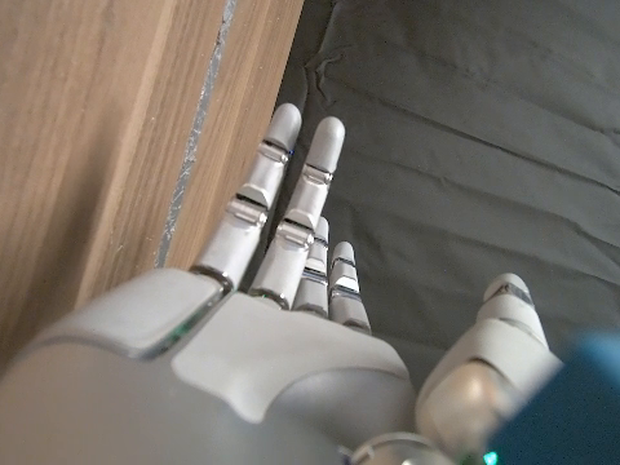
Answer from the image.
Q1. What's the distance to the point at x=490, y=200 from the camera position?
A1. 505 millimeters

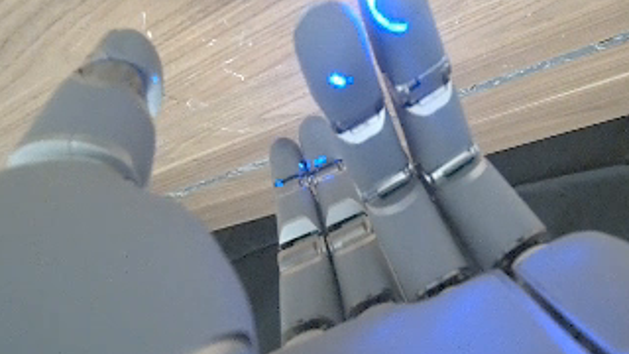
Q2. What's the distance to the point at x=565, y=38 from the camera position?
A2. 327 millimeters

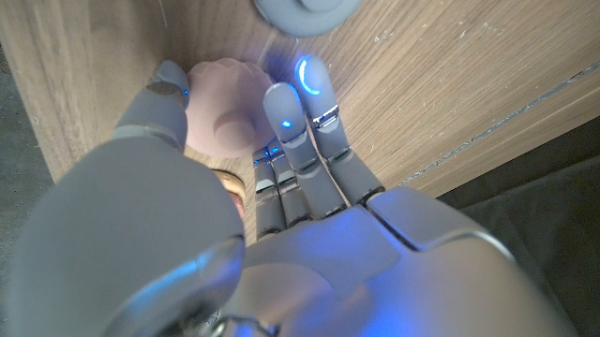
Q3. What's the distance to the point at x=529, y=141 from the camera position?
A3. 298 millimeters

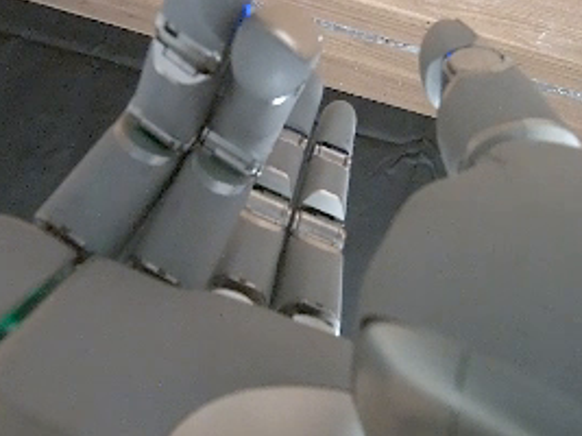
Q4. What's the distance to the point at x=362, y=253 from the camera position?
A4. 730 millimeters

